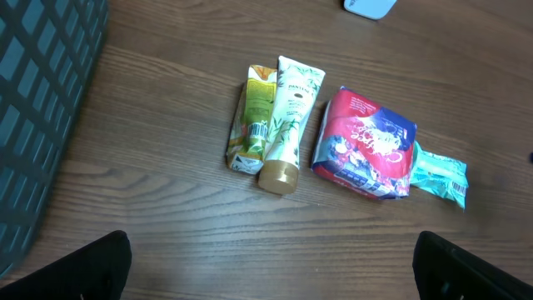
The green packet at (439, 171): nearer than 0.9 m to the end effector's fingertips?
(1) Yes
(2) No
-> (1)
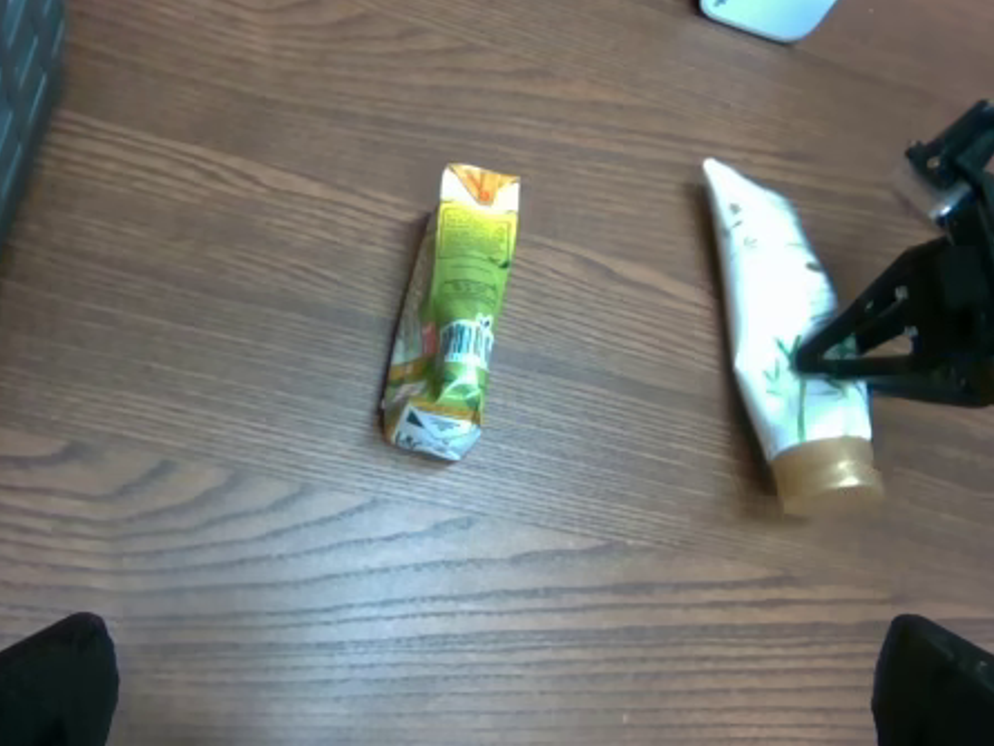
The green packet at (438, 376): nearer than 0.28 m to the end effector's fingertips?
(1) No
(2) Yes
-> (2)
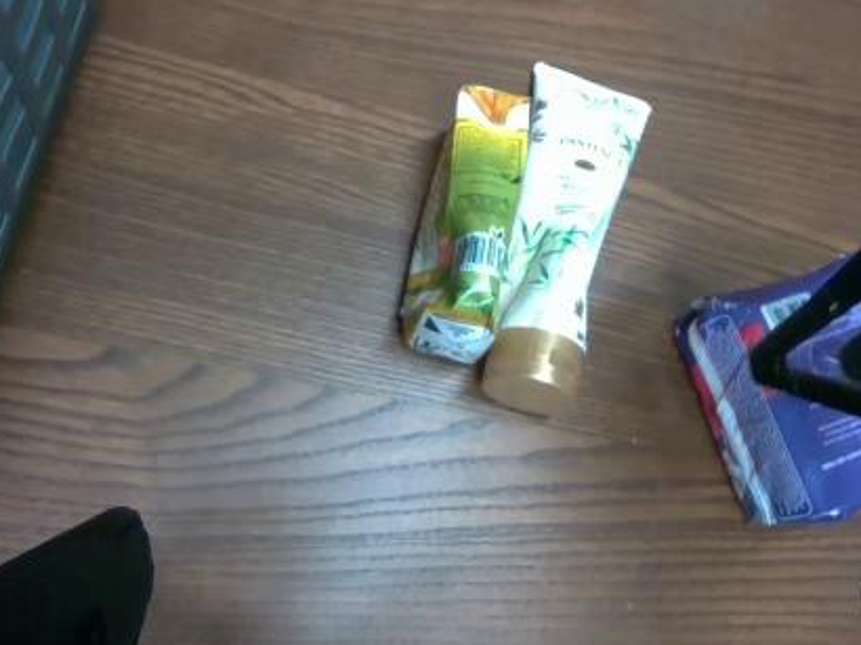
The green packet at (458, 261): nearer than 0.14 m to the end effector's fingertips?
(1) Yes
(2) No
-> (2)
